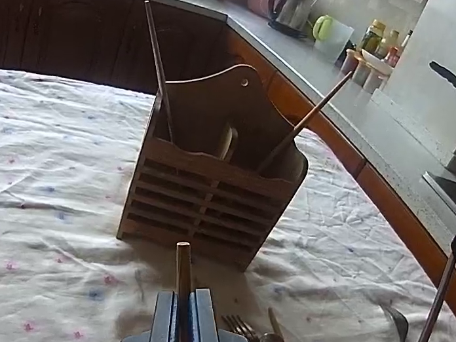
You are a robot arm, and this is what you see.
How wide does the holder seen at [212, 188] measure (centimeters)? 14.6cm
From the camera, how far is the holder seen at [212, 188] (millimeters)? 360mm
